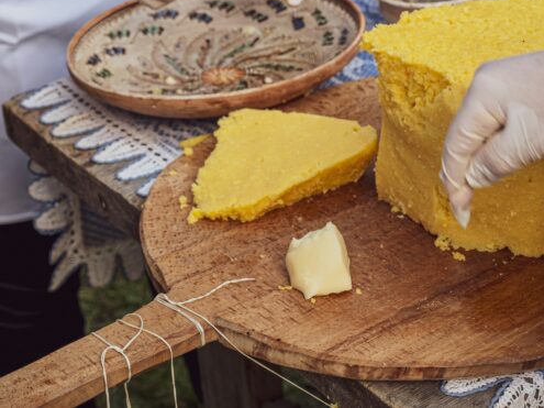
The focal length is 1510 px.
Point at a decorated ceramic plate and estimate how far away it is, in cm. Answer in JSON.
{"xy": [214, 50], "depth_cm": 142.2}
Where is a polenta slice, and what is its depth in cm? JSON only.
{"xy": [277, 162], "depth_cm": 122.7}
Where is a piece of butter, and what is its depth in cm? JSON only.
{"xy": [319, 263], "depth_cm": 110.1}
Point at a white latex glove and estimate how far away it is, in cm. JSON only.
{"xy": [540, 108], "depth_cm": 101.2}
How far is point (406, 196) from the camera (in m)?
1.193
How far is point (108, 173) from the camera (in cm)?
128.2
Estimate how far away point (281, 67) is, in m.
1.388
